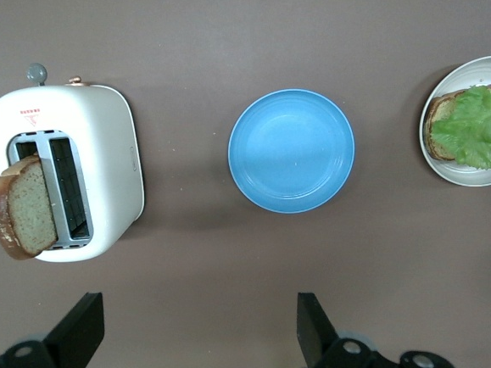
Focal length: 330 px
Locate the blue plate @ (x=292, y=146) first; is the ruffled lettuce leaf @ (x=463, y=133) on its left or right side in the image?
right
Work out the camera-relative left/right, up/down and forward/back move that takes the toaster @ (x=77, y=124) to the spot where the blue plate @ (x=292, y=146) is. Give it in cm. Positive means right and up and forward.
+28.2, -1.3, +15.1
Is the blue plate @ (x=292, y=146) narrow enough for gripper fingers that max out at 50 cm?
Yes
